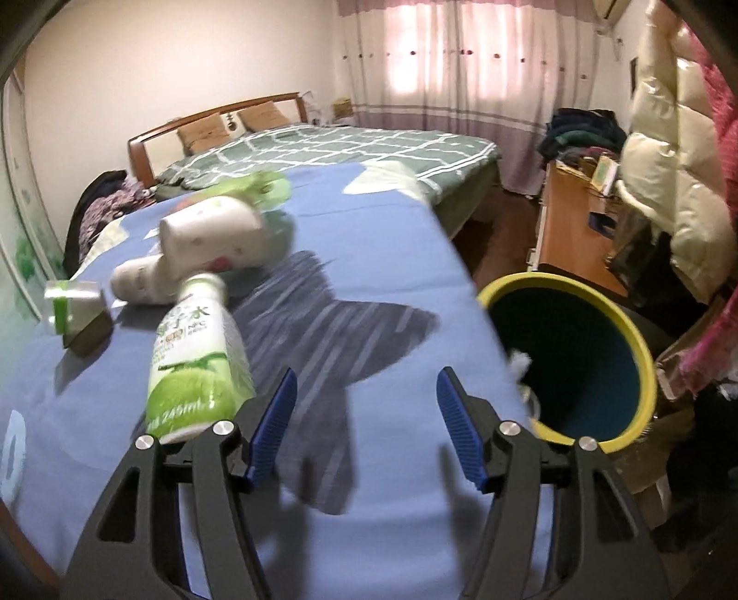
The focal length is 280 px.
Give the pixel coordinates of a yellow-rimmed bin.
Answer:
[641, 351]

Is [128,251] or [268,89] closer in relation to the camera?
[128,251]

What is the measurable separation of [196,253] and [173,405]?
0.440ft

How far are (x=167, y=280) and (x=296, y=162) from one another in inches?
53.64

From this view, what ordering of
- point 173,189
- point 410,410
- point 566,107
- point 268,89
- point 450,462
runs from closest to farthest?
point 450,462 < point 410,410 < point 173,189 < point 566,107 < point 268,89

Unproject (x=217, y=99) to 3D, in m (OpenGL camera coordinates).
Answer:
(-1.356, 1.855, -1.823)

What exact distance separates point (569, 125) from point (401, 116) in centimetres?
183.9

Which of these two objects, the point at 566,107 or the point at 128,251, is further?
the point at 566,107

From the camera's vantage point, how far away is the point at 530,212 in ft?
7.346

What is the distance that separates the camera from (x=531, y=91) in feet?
5.661

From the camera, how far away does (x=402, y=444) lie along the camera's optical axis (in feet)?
0.426

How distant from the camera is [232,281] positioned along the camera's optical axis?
0.777ft

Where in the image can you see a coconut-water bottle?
[199,365]

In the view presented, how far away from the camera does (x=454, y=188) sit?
3.517ft

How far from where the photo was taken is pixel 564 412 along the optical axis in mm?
319

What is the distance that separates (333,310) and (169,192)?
6.487 ft

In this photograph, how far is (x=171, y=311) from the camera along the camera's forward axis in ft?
0.481

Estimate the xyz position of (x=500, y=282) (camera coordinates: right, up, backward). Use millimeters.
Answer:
(151, 22, -292)

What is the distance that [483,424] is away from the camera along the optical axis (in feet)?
0.254
